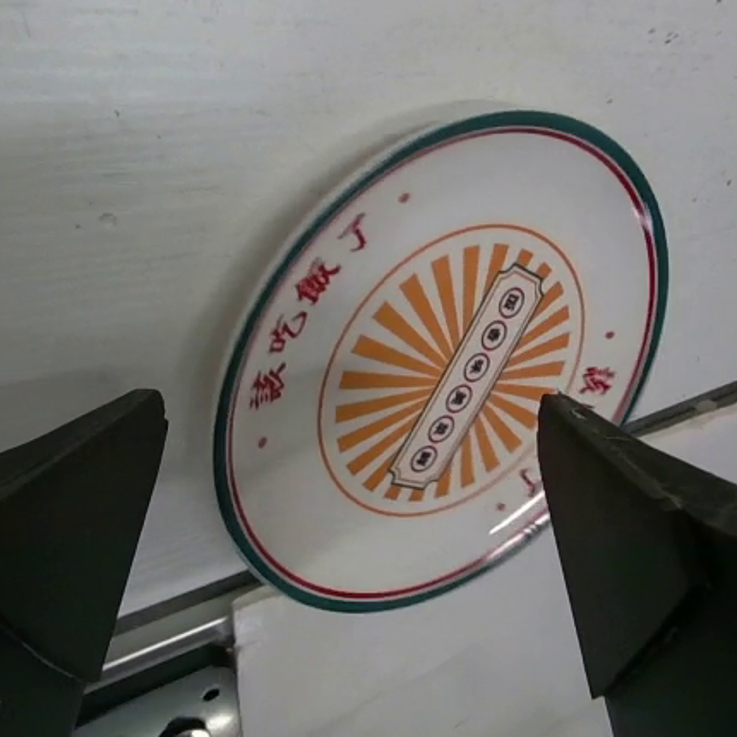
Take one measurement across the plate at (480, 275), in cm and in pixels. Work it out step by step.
True size ≈ 18.5 cm
Edge pixels: (269, 581), (601, 133)
Size in pixels = √((601 − 269)² + (581 − 133)²) = 558 px
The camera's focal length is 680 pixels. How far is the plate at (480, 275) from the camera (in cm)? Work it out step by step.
Distance from the camera = focal length × true size / size in pixels = 680 × 18.5 / 558 = 22.5 cm
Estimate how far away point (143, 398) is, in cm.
13.9
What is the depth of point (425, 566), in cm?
27.5
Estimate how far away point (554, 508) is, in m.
0.136
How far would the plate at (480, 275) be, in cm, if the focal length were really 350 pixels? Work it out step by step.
Distance from the camera = focal length × true size / size in pixels = 350 × 18.5 / 558 = 11.6 cm
